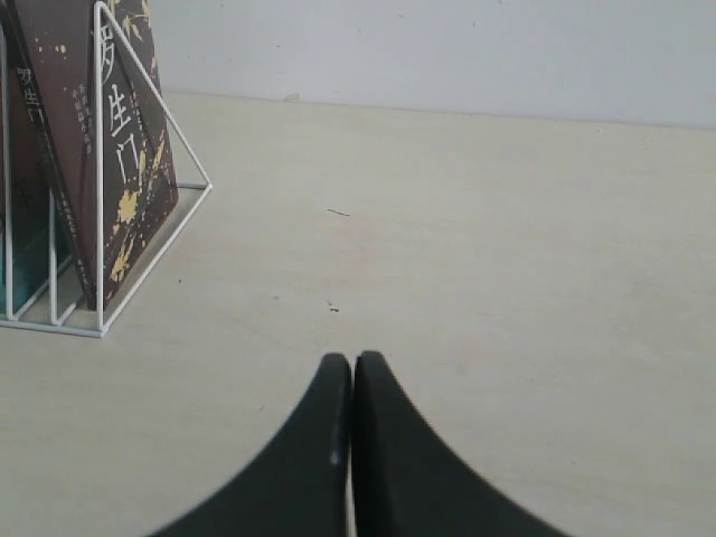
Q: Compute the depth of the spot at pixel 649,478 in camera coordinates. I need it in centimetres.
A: 28.5 centimetres
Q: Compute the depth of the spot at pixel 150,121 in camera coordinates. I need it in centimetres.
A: 42.0 centimetres
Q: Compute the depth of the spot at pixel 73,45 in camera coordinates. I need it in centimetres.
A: 31.2 centimetres
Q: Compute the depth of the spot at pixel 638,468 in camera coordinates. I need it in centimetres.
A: 28.9 centimetres
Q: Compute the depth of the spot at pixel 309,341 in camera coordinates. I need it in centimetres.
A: 36.1 centimetres
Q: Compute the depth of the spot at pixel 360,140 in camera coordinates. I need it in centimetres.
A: 59.6 centimetres
